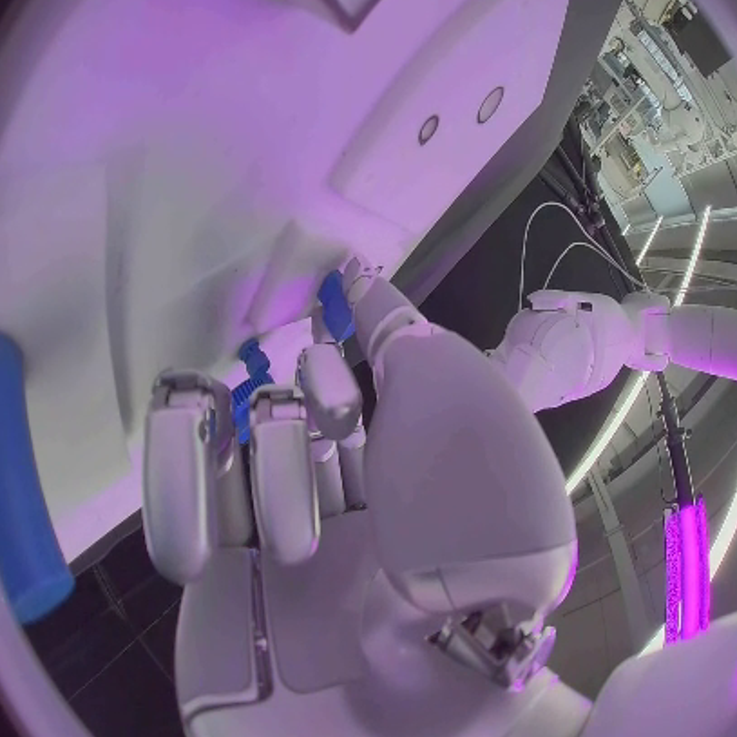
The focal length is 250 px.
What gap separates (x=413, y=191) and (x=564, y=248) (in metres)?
0.636

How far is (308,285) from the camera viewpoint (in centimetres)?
12.3

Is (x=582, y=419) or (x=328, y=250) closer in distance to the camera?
(x=328, y=250)

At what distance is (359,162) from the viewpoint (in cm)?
8.0

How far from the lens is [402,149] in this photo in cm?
8.8

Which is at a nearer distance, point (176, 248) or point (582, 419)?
point (176, 248)

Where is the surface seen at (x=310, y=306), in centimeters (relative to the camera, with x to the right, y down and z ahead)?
(-3.5, -3.0, 14.3)

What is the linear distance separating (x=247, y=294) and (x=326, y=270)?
0.044 metres

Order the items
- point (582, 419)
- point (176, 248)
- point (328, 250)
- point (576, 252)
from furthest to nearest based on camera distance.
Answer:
point (582, 419), point (576, 252), point (328, 250), point (176, 248)

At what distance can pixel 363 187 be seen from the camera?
0.092 metres

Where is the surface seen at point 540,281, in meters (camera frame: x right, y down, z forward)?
(0.459, -0.187, 0.534)

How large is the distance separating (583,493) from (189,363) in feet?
11.974

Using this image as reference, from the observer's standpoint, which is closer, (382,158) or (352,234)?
(382,158)

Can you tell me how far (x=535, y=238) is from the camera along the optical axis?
20.11 inches

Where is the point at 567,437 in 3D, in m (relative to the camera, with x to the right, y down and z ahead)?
(0.976, 0.280, 0.934)

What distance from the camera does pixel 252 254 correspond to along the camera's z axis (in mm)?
85

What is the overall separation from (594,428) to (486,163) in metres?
1.338

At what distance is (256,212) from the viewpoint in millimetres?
72

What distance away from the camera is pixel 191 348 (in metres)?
0.092

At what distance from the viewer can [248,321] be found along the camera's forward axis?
0.378ft

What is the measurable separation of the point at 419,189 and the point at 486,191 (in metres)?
0.191

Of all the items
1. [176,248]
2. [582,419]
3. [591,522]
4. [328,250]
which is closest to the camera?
[176,248]
